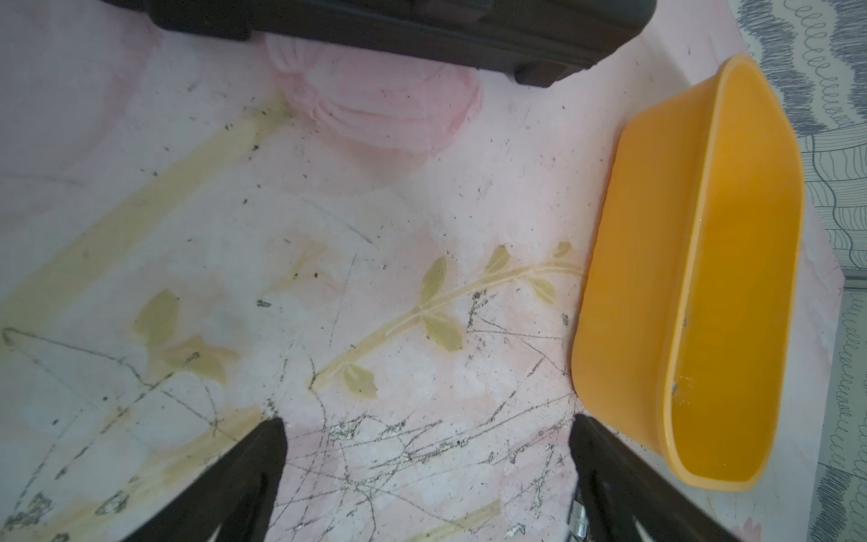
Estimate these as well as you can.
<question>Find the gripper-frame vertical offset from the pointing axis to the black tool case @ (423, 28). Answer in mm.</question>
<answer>Up 112 mm.</answer>
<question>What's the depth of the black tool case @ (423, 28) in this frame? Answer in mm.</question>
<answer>121 mm.</answer>
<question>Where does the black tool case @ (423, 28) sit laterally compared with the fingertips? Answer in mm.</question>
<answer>Left 2 mm.</answer>
